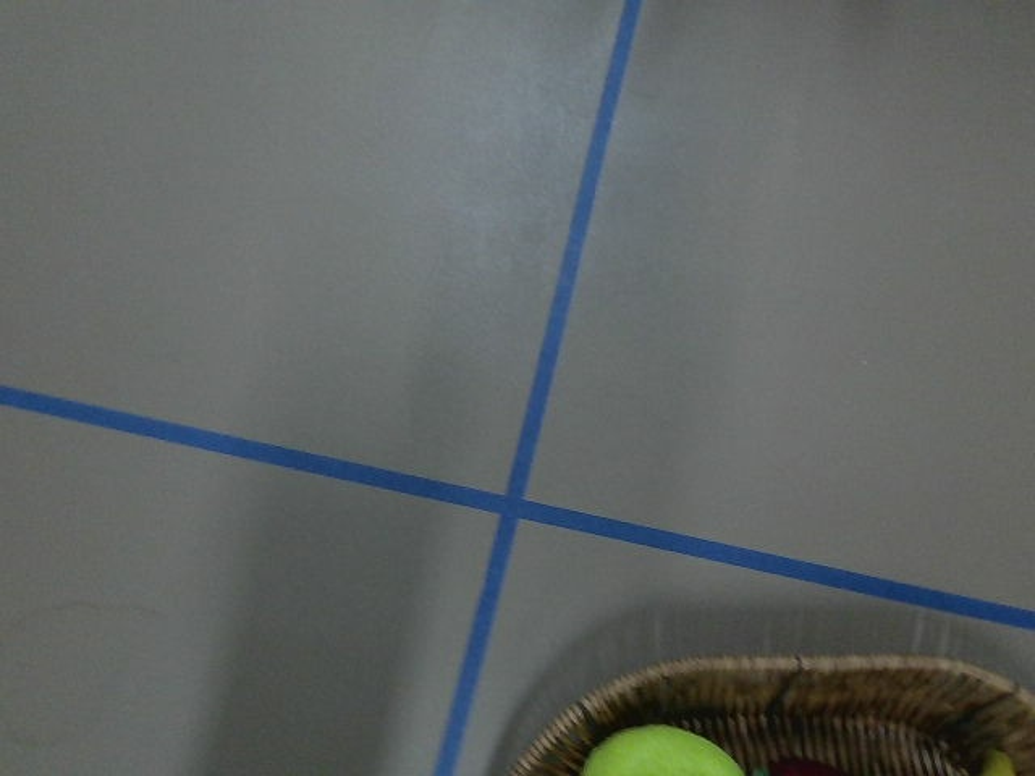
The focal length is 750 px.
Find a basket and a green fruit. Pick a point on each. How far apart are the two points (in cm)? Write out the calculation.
Basket: at (882, 715), depth ~ 33.0 cm
Green fruit: at (652, 750), depth ~ 29.5 cm
Gap in the image plane ~ 10.8 cm
Depth gap = 33.0 - 29.5 = 3.5 cm
Distance = sqrt(gap in the image plane**2 + depth gap**2) = sqrt(10.8**2 + 3.5**2) = 11.4 cm
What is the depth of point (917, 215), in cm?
39.3
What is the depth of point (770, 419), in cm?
37.3
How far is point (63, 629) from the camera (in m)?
0.344
